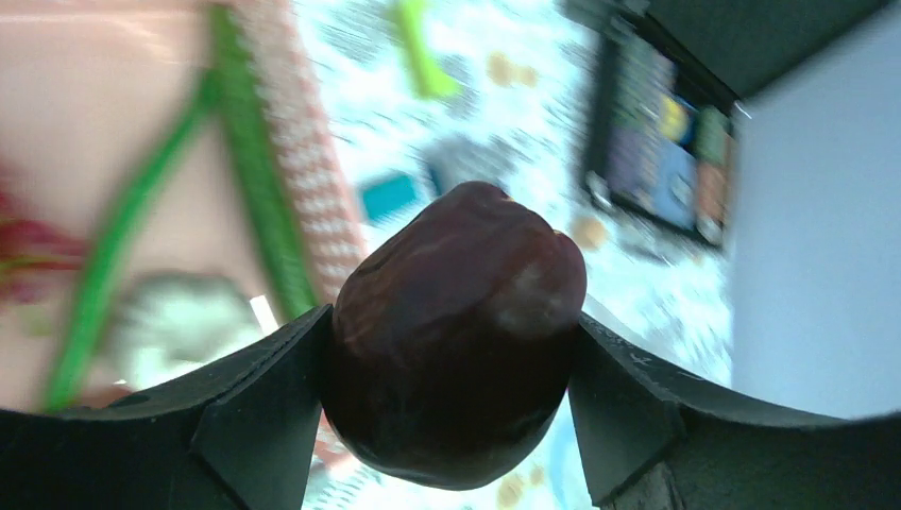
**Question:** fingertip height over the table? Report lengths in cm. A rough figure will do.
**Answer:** 20 centimetres

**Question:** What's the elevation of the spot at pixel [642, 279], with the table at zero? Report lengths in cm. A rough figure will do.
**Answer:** 0 centimetres

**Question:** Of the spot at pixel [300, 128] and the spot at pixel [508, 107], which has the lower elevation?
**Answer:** the spot at pixel [508, 107]

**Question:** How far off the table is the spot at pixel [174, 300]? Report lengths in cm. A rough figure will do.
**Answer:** 2 centimetres

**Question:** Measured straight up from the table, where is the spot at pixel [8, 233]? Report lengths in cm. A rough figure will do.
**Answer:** 3 centimetres

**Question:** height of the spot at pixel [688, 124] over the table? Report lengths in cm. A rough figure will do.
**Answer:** 3 centimetres

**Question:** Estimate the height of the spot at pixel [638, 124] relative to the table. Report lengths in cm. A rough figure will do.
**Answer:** 4 centimetres

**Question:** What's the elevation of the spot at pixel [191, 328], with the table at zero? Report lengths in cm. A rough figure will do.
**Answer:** 3 centimetres

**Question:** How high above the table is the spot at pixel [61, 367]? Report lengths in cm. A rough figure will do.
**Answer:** 2 centimetres

